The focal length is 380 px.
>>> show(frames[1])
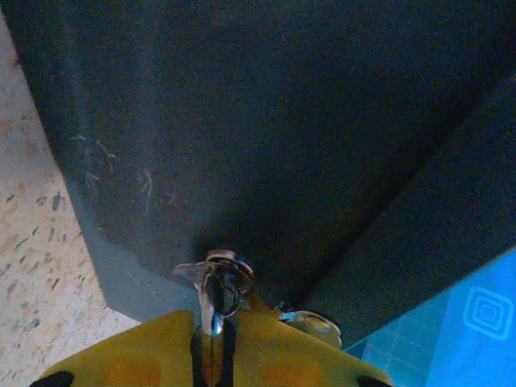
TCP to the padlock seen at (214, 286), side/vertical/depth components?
Right by 0.0 cm; up by 1.9 cm; back by 0.6 cm
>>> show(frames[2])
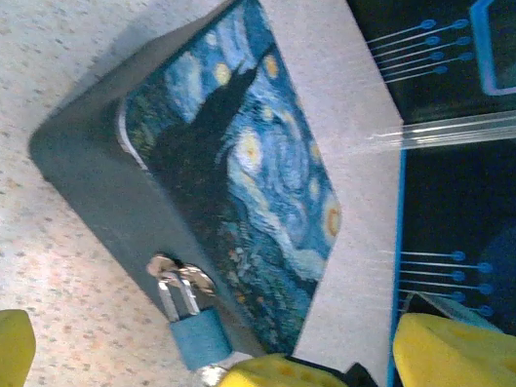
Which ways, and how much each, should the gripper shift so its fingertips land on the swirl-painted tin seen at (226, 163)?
Right by 0.6 cm; up by 0.5 cm; forward by 9.6 cm
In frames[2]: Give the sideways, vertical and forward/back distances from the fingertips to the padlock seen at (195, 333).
Left by 0.8 cm; down by 6.5 cm; forward by 5.9 cm
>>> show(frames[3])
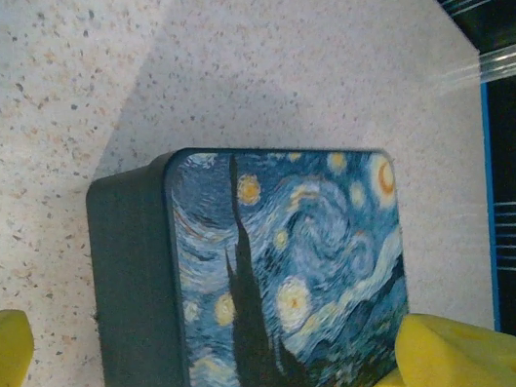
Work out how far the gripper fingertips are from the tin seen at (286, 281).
7.8 cm
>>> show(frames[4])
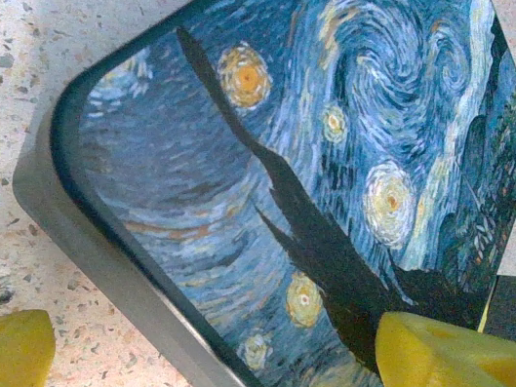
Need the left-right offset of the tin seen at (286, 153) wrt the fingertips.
Right by 1.5 cm
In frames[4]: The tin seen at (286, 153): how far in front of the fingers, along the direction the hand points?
0.5 cm
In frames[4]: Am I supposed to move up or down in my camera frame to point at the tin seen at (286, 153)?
Up
